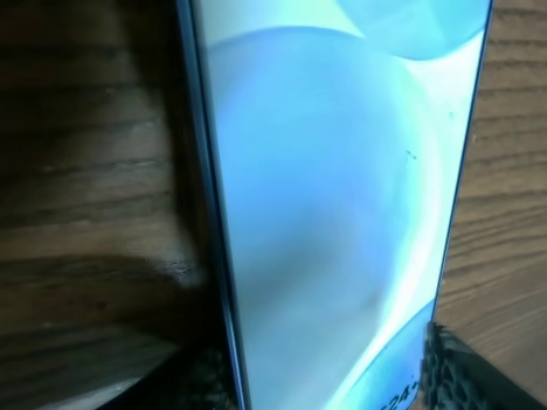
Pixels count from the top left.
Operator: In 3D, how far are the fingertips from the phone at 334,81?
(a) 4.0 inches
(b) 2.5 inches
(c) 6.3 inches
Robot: b
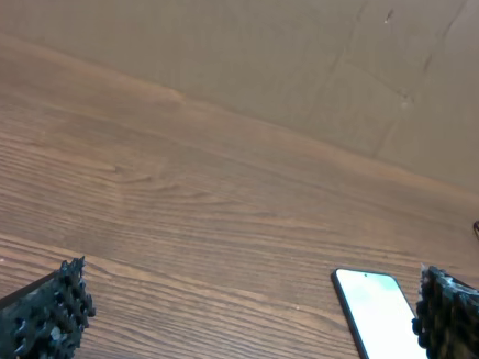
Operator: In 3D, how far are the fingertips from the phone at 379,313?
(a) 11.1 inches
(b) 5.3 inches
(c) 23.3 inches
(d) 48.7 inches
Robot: a
